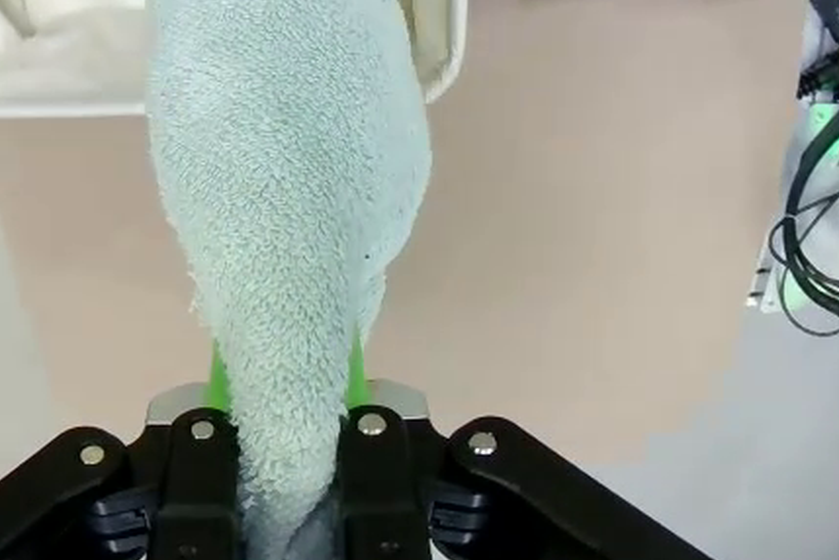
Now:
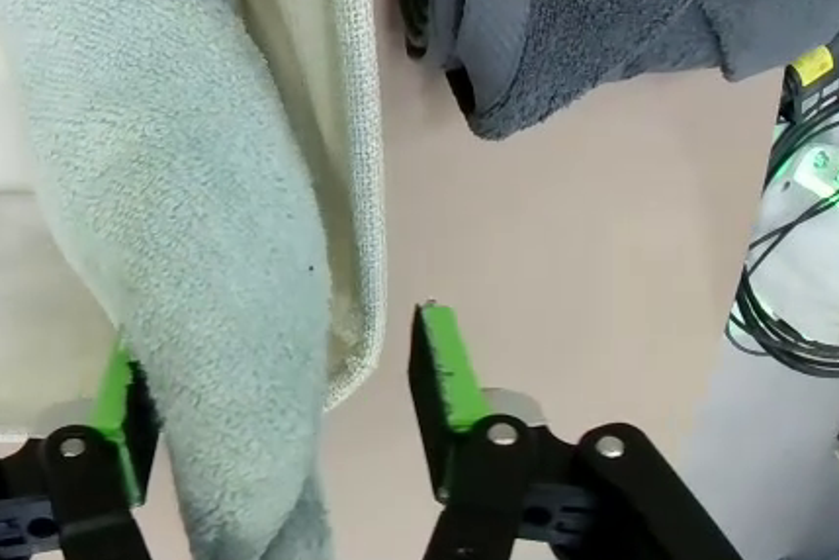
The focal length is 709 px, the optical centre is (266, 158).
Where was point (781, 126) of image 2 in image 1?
[835, 106]
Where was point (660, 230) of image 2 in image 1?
[700, 131]
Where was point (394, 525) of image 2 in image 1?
[463, 382]
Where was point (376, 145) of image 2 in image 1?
out of view
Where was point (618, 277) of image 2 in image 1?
[665, 166]
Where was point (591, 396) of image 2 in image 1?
[641, 282]
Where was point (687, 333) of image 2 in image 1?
[727, 241]
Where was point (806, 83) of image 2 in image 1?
out of view
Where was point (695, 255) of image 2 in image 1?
[732, 163]
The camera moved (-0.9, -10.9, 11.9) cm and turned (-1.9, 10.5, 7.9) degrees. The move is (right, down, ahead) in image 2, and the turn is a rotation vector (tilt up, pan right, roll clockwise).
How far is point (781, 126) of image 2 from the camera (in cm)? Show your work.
Same point in image 1: (835, 106)
Lens distortion: too large to triangulate
Estimated depth ≈ 49.4 cm
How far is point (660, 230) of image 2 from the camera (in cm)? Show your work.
Same point in image 1: (700, 131)
Lens distortion: too large to triangulate
Estimated depth ≈ 35.4 cm
